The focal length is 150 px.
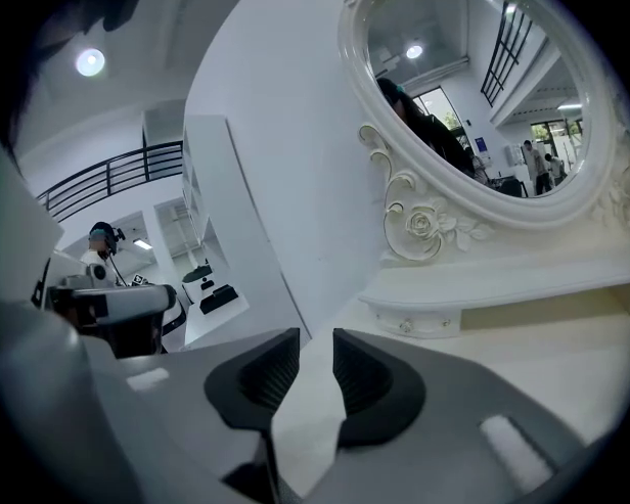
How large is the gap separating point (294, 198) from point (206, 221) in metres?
0.575

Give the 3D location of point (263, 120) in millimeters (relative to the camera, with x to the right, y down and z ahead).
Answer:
(-222, -567, 525)

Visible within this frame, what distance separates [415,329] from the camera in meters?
0.222

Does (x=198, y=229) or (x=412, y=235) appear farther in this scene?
(x=198, y=229)

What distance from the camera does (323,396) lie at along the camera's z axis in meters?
0.195

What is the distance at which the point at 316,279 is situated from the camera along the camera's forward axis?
66.4cm

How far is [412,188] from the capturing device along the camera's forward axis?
0.827ft

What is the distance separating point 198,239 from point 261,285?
3.315ft

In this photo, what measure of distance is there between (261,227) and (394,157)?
0.728m

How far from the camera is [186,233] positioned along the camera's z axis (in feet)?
9.923

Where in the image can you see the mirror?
(481, 95)

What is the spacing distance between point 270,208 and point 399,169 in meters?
0.601

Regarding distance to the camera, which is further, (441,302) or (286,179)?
(286,179)

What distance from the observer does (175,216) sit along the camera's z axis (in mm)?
2737

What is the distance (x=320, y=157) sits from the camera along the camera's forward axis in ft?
1.404

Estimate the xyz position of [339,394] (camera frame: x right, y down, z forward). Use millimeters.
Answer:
(38, 226, 191)

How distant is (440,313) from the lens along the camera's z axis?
19.1 cm

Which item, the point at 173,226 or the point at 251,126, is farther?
the point at 173,226
